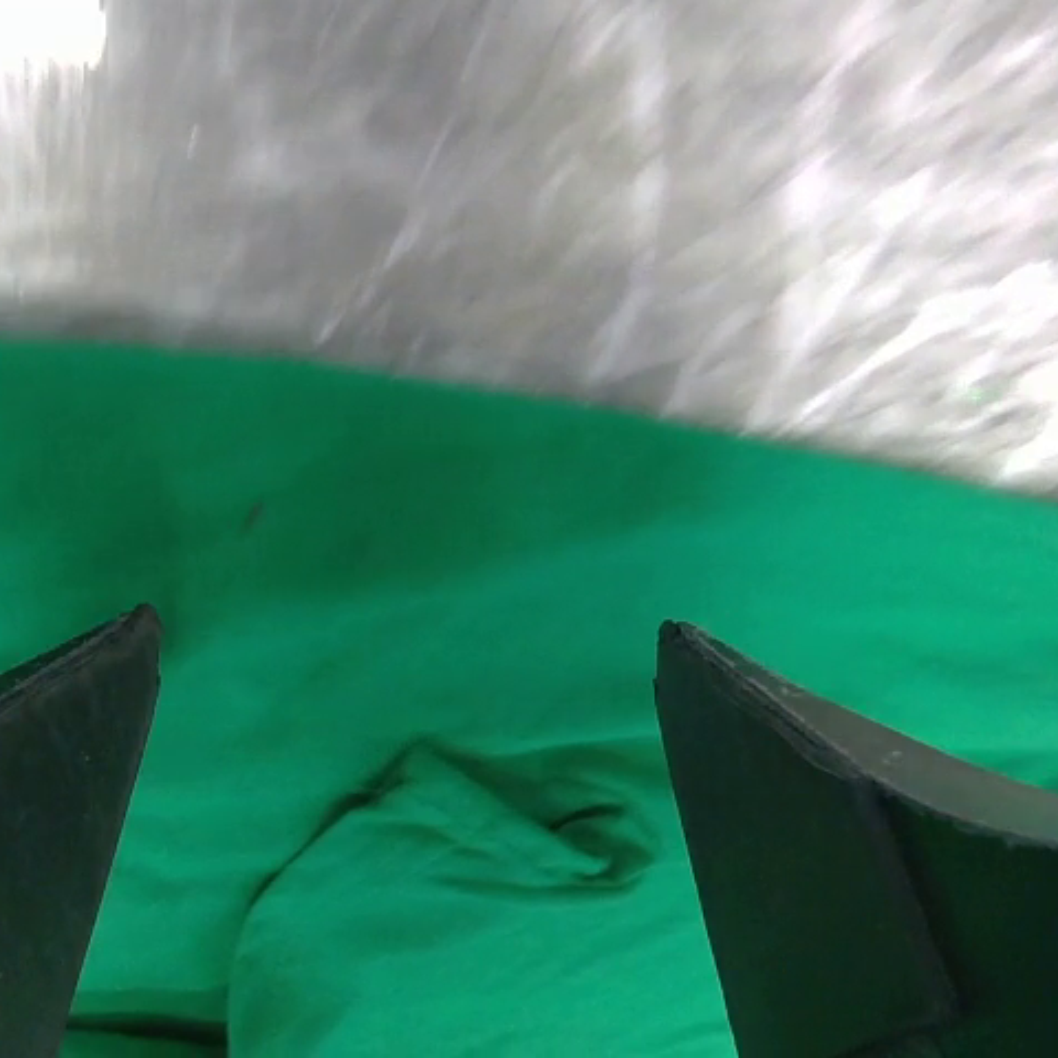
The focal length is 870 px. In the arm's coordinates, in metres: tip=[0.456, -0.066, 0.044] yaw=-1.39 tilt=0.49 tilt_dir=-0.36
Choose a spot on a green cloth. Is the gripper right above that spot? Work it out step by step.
Green cloth: at (402, 836)
Spot straight below the gripper: (375, 563)
Offset right in the picture ~ 0.005 m
Offset up in the picture ~ -0.075 m
Picture right, in the arm's axes = (cos(yaw), sin(yaw)) = (cos(-1.39), sin(-1.39)) = (0.180, -0.984)
Picture up, in the arm's axes = (-sin(yaw), cos(yaw)) = (0.984, 0.180)
Move = offset right * picture right + offset up * picture up = 0.005 * (0.180, -0.984) + (-0.075) * (0.984, 0.180) = (-0.073, -0.018) m
Goal = tip + move = (0.456, -0.066) + (-0.073, -0.018) = (0.383, -0.084) m
Length of the move = sqrt((-0.073)**2 + (-0.018)**2) = 0.075 m
Lined up (within 0.02 m)? 0.075 >= 0.02, so no
